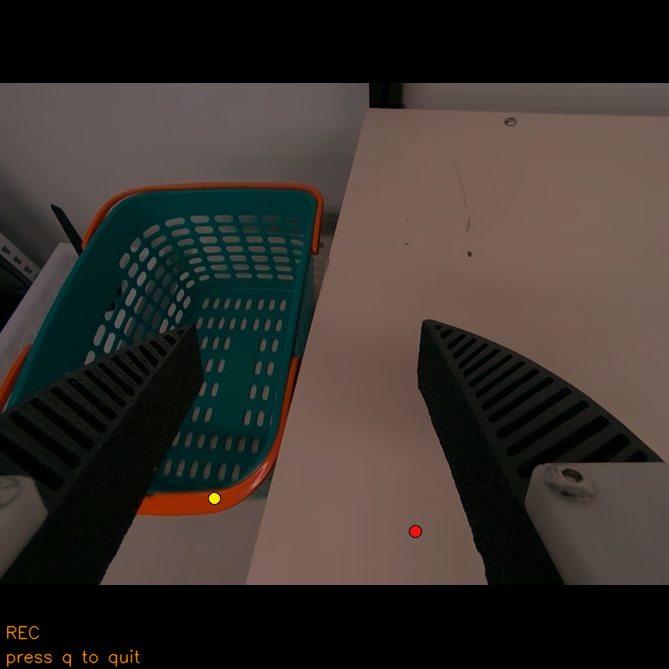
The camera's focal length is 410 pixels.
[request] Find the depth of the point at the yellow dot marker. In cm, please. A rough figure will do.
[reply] About 32 centimeters.
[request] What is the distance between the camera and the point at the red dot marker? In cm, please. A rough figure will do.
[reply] About 26 centimeters.
